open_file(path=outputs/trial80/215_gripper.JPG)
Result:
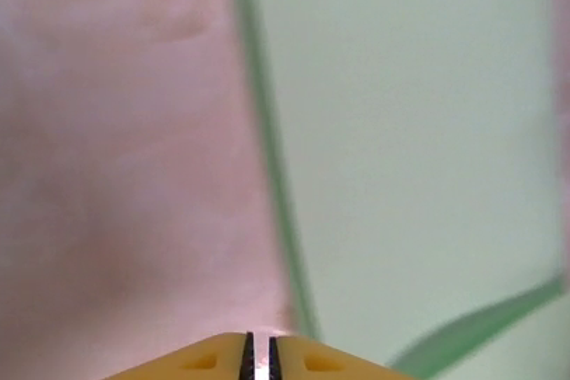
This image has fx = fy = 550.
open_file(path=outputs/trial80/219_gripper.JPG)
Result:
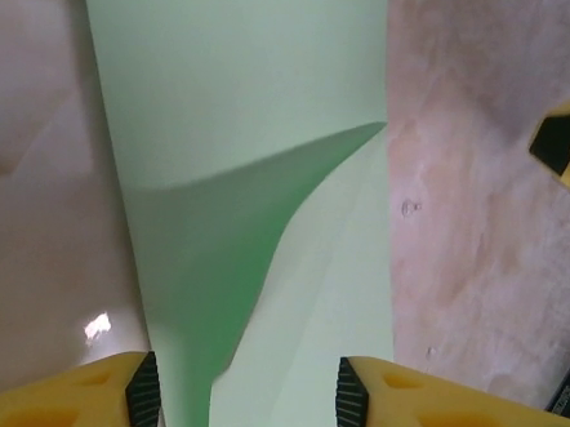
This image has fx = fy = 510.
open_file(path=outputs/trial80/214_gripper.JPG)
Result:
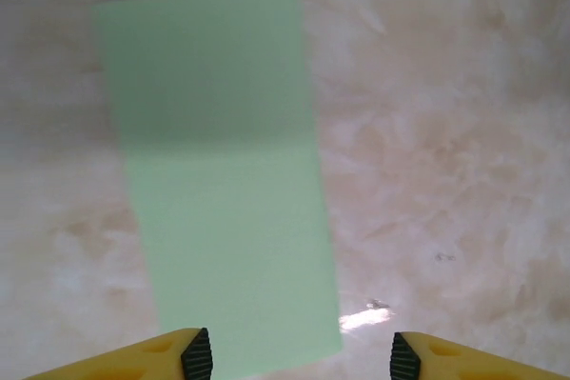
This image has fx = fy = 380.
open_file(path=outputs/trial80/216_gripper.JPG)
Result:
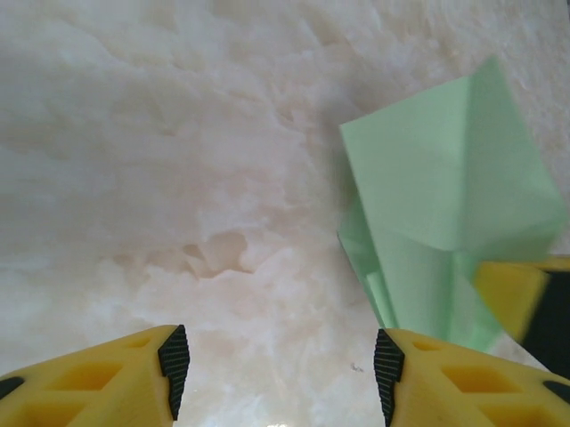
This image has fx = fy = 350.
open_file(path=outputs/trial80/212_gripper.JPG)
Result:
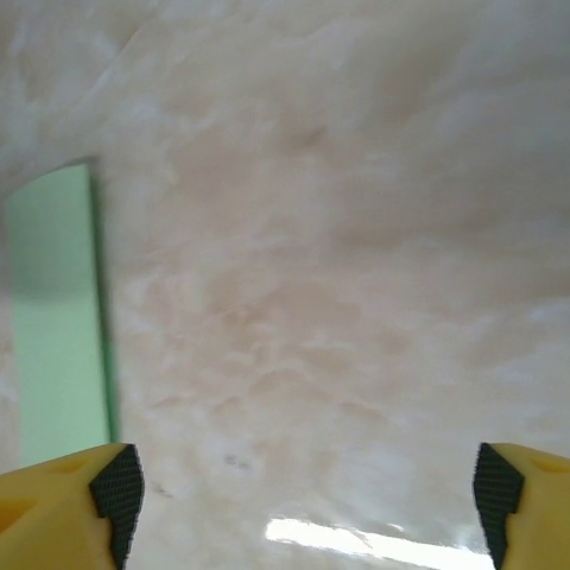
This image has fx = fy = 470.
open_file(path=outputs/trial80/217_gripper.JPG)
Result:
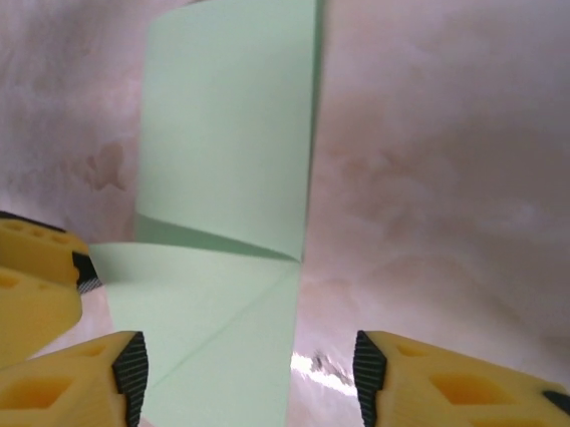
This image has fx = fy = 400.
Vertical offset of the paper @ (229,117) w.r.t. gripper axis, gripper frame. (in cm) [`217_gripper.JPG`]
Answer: 3.2 up
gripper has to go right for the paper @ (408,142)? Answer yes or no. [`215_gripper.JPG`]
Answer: yes
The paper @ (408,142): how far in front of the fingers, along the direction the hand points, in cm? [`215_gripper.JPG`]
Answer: 6.3
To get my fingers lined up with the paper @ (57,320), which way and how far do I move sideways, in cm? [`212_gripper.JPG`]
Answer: 15.3 left
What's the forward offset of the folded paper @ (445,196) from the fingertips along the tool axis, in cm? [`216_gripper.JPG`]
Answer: 12.3
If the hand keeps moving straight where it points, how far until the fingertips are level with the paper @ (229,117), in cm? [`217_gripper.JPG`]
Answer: 9.5
